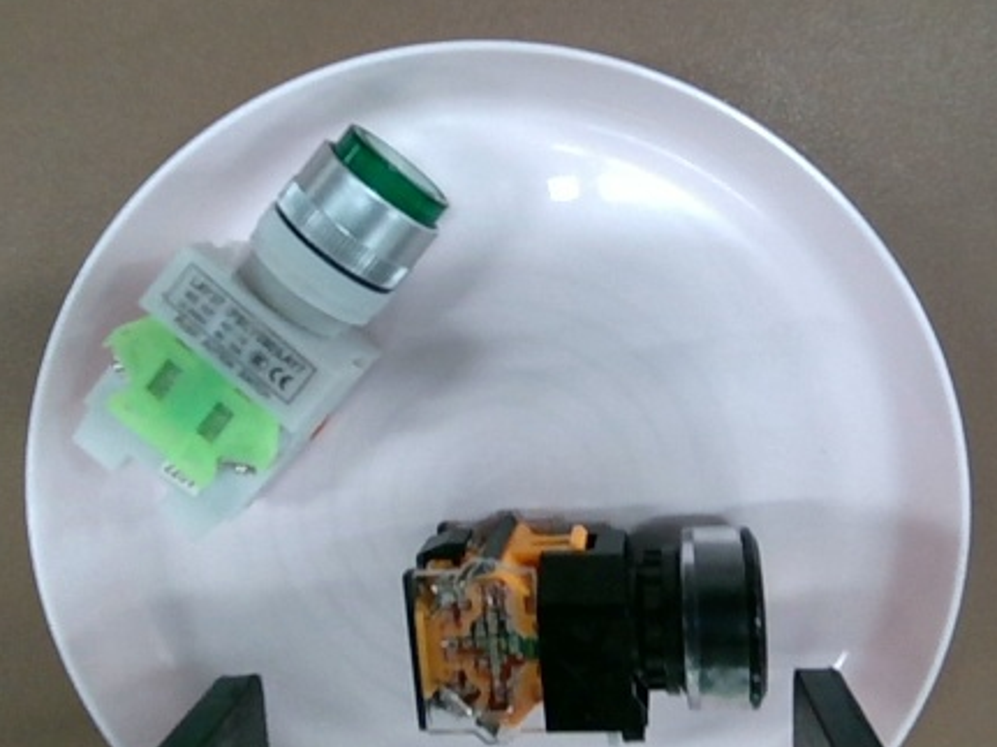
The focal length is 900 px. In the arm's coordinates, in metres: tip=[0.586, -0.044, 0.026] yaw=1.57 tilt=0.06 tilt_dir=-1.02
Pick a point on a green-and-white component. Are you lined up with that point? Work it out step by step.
Green-and-white component: at (271, 336)
Where the gripper would land: (530, 679)
Gap right in the image ~ -0.044 m
Gap up in the image ~ 0.065 m
Image right, in the arm's axes = (cos(yaw), sin(yaw)) = (cos(1.57), sin(1.57)) = (0.001, 1.000)
Image up, in the arm's axes = (-sin(yaw), cos(yaw)) = (-1.000, 0.001)
Move = gap right * image right + gap up * image up = -0.044 * (0.001, 1.000) + 0.065 * (-1.000, 0.001) = (-0.065, -0.044) m
New position = tip + move = (0.586, -0.044) + (-0.065, -0.044) = (0.521, -0.088) m
Distance to move = sqrt((-0.065)**2 + (-0.044)**2) = 0.078 m
Lined up (within 0.02 m)? 0.078 >= 0.02, so no
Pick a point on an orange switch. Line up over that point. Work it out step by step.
Orange switch: at (584, 627)
Where the gripper would land: (530, 679)
Gap right in the image ~ 0.010 m
Gap up in the image ~ 0.010 m
Image right, in the arm's axes = (cos(yaw), sin(yaw)) = (cos(1.57), sin(1.57)) = (0.001, 1.000)
Image up, in the arm's axes = (-sin(yaw), cos(yaw)) = (-1.000, 0.001)
Move = gap right * image right + gap up * image up = 0.010 * (0.001, 1.000) + 0.010 * (-1.000, 0.001) = (-0.010, 0.010) m
New position = tip + move = (0.586, -0.044) + (-0.010, 0.010) = (0.576, -0.034) m
Distance to move = sqrt((-0.010)**2 + 0.010**2) = 0.014 m
Lined up before the move (within 0.02 m)? 0.014 < 0.02, so yes
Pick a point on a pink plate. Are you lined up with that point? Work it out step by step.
Pink plate: at (769, 336)
Where the gripper would land: (530, 679)
Gap right in the image ~ 0.048 m
Gap up in the image ~ 0.060 m
Image right, in the arm's axes = (cos(yaw), sin(yaw)) = (cos(1.57), sin(1.57)) = (0.001, 1.000)
Image up, in the arm's axes = (-sin(yaw), cos(yaw)) = (-1.000, 0.001)
Move = gap right * image right + gap up * image up = 0.048 * (0.001, 1.000) + 0.060 * (-1.000, 0.001) = (-0.060, 0.048) m
New position = tip + move = (0.586, -0.044) + (-0.060, 0.048) = (0.526, 0.004) m
Distance to move = sqrt((-0.060)**2 + 0.048**2) = 0.077 m
Lined up (within 0.02 m)? 0.077 >= 0.02, so no
